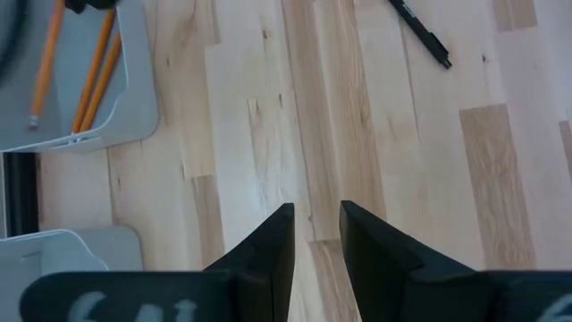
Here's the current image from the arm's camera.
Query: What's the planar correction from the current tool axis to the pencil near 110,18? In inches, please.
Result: Left 8.7 inches and up 4.0 inches
